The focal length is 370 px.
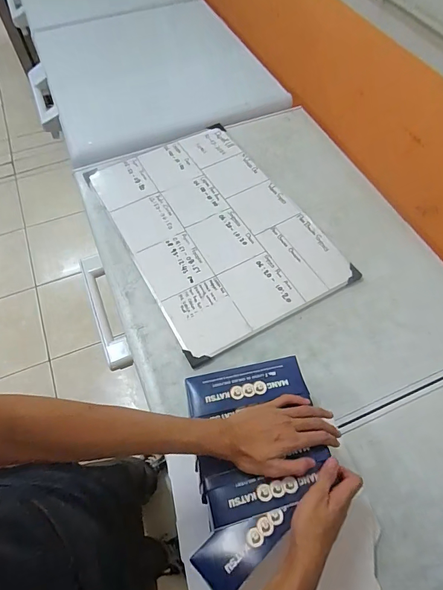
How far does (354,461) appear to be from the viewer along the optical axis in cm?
58.1

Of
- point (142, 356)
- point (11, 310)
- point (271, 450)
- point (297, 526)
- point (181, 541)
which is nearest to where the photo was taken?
point (297, 526)

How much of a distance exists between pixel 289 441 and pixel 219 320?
11.69 inches

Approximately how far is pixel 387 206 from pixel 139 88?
1.122m

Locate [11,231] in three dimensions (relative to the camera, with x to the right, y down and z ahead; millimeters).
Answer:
(-1055, -317, 1877)

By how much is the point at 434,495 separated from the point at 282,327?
1.140 feet

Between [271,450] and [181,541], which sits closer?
[271,450]

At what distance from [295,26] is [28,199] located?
1528 millimetres

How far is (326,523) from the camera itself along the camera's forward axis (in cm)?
42.7

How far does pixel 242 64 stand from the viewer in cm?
144.1

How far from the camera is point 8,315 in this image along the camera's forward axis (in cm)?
164.1

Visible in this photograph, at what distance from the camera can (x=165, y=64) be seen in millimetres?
1429

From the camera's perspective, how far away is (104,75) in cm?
141.9

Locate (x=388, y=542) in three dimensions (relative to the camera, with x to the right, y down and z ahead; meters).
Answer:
(0.237, 0.350, 0.529)

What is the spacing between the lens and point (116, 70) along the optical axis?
1.429m

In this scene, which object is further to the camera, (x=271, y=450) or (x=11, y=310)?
(x=11, y=310)

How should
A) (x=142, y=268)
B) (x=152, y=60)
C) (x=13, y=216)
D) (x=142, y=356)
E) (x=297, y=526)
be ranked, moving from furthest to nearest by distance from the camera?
(x=13, y=216)
(x=152, y=60)
(x=142, y=268)
(x=142, y=356)
(x=297, y=526)

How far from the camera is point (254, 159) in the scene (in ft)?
3.112

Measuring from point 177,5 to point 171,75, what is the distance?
0.714ft

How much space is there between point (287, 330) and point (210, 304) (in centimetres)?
15.7

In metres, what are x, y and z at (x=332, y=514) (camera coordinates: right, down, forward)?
(0.131, 0.260, 0.441)

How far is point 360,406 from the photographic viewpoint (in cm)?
63.6

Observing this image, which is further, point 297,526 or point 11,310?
point 11,310
